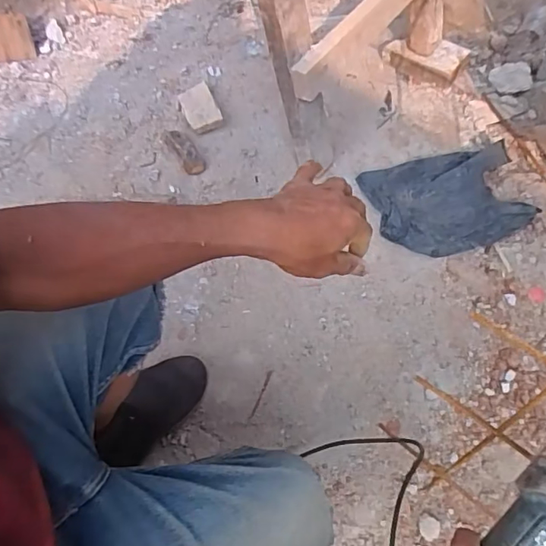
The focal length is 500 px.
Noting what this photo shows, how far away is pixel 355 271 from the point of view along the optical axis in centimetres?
48.6

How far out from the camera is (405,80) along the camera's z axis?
1.105m

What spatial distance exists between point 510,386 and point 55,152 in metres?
0.965

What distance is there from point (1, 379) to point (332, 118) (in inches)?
32.99

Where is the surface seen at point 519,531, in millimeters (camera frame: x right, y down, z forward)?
(213, 223, 429)

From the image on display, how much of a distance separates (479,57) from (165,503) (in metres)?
1.151

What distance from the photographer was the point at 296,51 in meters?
0.780

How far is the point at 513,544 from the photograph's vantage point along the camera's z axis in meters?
0.428

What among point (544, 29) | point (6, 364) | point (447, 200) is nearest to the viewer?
point (6, 364)

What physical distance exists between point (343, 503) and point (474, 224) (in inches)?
20.48

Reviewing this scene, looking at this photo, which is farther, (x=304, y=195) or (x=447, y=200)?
(x=447, y=200)

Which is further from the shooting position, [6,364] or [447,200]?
[447,200]

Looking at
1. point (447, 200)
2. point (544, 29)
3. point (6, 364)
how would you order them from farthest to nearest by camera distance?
point (544, 29) > point (447, 200) > point (6, 364)

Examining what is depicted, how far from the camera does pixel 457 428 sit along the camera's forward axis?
0.787m

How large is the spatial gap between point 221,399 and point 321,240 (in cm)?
45.9

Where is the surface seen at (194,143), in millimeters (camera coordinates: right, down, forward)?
(-156, -259, 1009)

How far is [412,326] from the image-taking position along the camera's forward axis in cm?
84.4

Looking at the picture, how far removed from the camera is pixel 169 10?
48.95 inches

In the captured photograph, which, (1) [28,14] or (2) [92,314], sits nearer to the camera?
(2) [92,314]

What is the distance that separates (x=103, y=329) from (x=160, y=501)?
17.7cm

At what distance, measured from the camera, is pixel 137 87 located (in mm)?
1096

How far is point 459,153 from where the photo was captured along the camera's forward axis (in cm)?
101.3

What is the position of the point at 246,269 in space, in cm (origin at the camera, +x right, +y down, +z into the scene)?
(-4.8, -0.5, 91.2)
